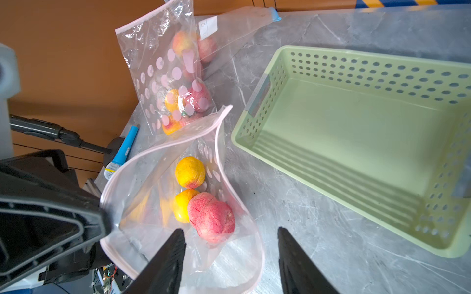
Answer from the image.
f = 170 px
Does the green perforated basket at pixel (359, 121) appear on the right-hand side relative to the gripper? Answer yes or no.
Yes
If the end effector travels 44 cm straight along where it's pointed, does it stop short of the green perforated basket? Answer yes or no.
No
